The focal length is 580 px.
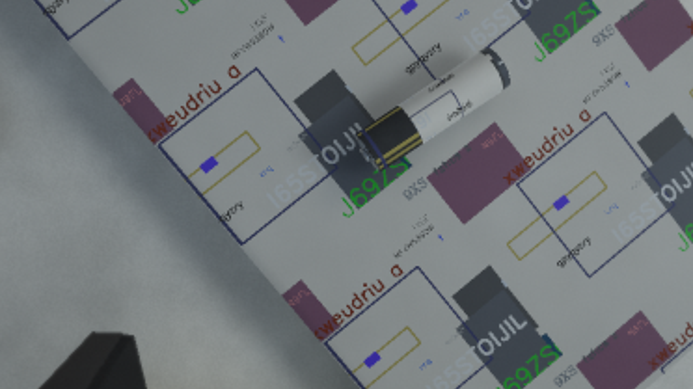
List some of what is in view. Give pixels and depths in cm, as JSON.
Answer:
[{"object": "book", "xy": [490, 218], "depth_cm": 19.1}, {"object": "battery", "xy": [433, 108], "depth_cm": 17.6}]

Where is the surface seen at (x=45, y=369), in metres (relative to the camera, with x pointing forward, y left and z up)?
(0.205, 0.101, -0.060)

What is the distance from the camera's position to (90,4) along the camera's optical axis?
0.189m

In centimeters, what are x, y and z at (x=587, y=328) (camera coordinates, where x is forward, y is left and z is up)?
(19.1, -8.2, -4.6)

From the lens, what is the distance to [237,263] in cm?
20.6

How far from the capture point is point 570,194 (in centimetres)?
19.1

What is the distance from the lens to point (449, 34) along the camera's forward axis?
191 millimetres

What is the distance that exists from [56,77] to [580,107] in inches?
6.90

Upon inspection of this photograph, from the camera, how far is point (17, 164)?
206mm

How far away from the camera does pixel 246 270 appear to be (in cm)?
20.6

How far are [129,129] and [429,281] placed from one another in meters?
0.114

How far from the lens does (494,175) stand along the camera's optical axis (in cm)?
19.1

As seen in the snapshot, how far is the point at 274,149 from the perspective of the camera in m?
0.190
